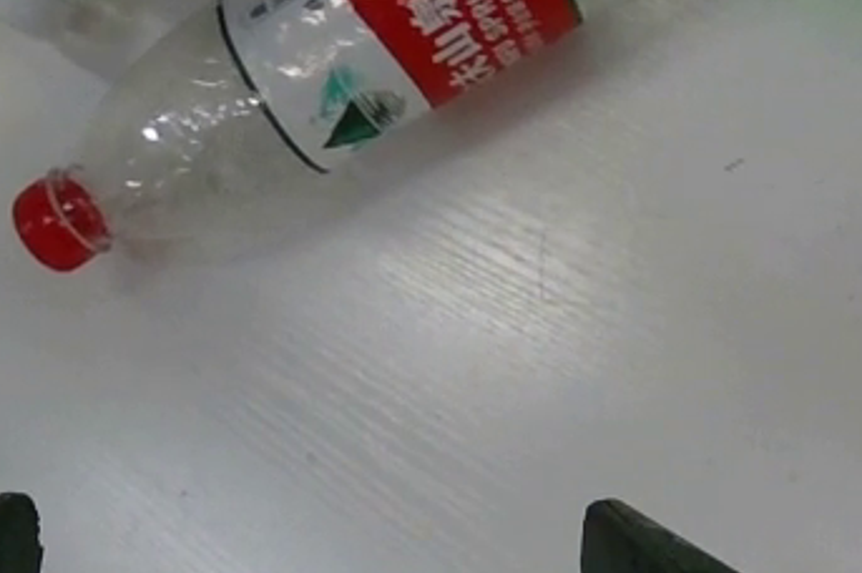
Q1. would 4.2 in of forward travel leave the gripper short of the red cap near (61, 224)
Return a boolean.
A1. true

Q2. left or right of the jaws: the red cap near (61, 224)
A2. left

